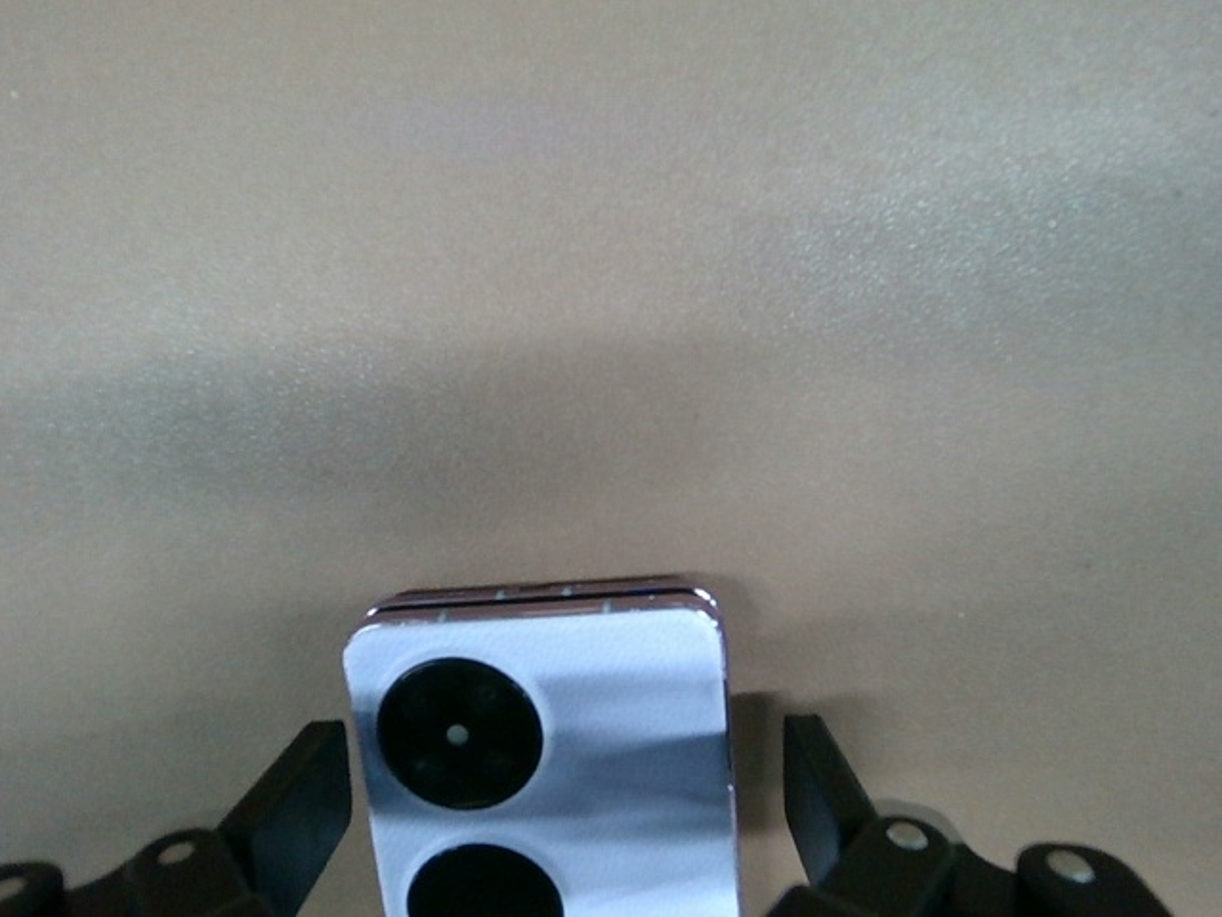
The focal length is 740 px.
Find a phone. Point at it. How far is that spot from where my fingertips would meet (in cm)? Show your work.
Where the fingertips would meet: pixel (567, 730), depth ≈ 16.4 cm
Phone: pixel (545, 725), depth ≈ 13.4 cm
Ahead = object depth - fingertip depth = 13.4 - 16.4 = -3.0 cm
Right of the fingertips ≈ -0.2 cm
Down from the fingertips ≈ -1.2 cm
Total distance = √(ahead² + right² + down²) = √((-3.0)² + (-0.2)² + (-1.2)²) = 3.2 cm
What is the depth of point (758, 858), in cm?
16.1
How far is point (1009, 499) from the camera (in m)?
0.15
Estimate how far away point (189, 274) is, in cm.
14.7
